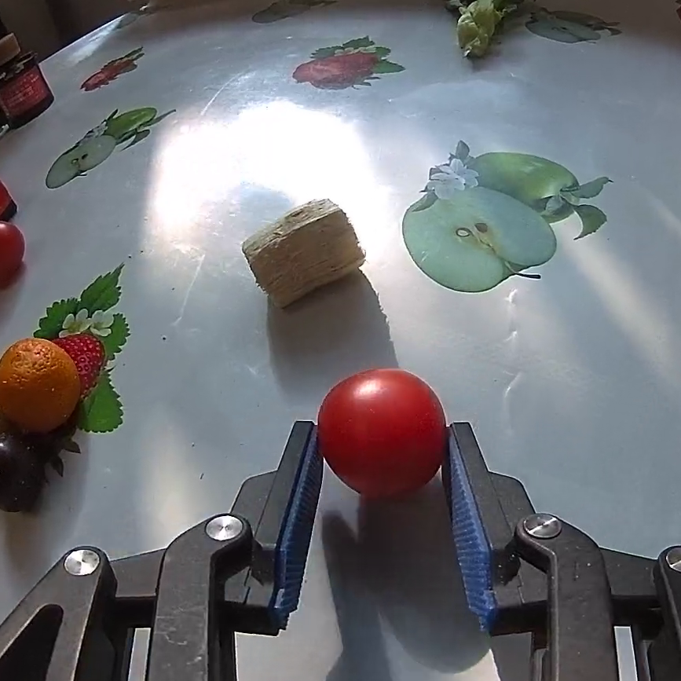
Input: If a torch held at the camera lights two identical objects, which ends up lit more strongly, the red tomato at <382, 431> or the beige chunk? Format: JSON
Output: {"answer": "the red tomato"}
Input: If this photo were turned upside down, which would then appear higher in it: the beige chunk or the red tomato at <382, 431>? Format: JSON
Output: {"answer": "the red tomato"}
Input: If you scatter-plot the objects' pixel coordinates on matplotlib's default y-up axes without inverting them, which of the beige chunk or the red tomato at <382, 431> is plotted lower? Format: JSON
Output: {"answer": "the beige chunk"}
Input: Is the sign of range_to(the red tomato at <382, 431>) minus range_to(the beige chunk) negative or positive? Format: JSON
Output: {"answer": "negative"}
